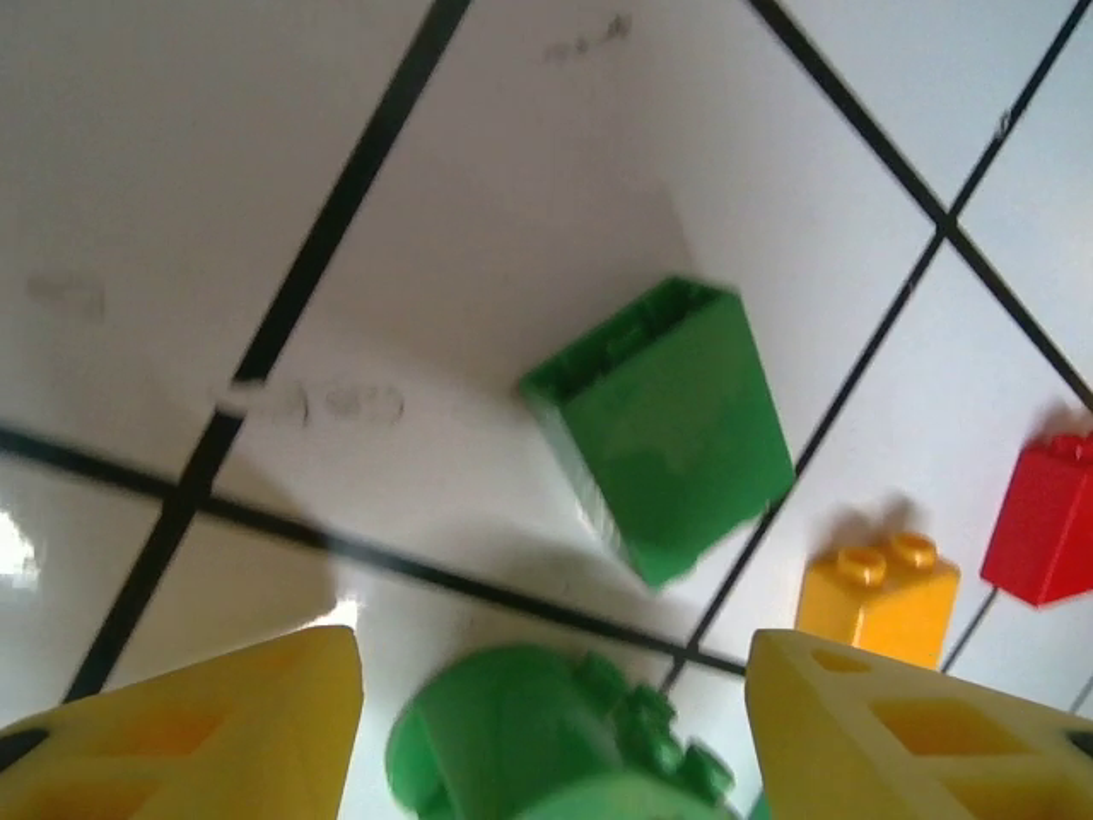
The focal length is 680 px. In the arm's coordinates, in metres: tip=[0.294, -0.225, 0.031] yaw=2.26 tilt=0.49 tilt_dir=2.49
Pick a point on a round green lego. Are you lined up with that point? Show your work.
Round green lego: pixel (547, 752)
Spot straight below the gripper: (491, 580)
Gap right in the picture ≈ -0.001 m
Gap up in the picture ≈ -0.014 m
Picture right, in the arm's axes = (cos(yaw), sin(yaw)) = (cos(2.26), sin(2.26)) = (-0.636, 0.772)
Picture up, in the arm's axes = (-sin(yaw), cos(yaw)) = (-0.772, -0.636)
Move = gap right × picture right + gap up × picture up = -0.001 × (-0.636, 0.772) + (-0.014) × (-0.772, -0.636) = (0.011, 0.008) m
Goal = tip + move = (0.294, -0.225) + (0.011, 0.008) = (0.305, -0.217) m
Distance to move = √(0.011² + 0.008²) = 0.014 m
Lined up (within 0.02 m)? 0.014 < 0.02, so yes
